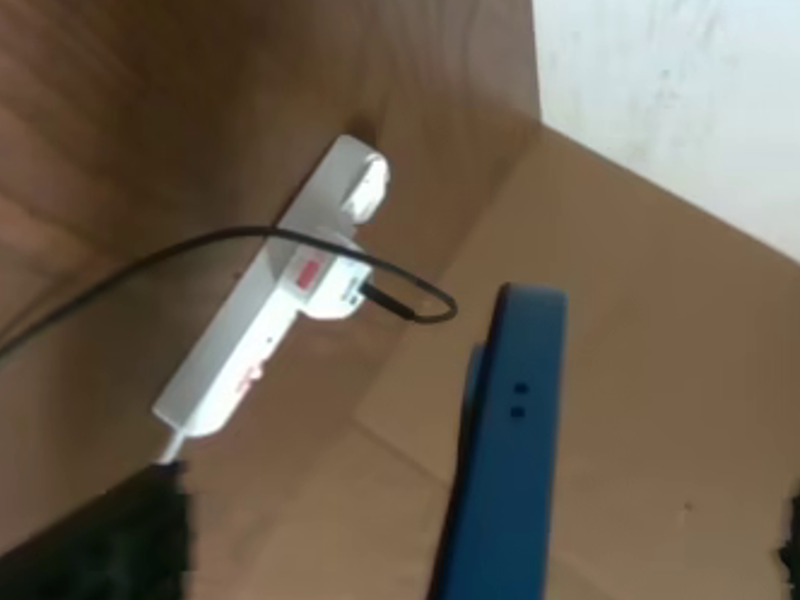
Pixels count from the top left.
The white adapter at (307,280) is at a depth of 47 centimetres.
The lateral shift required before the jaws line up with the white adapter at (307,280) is 11 centimetres to the left.
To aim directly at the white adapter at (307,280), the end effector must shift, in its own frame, down.
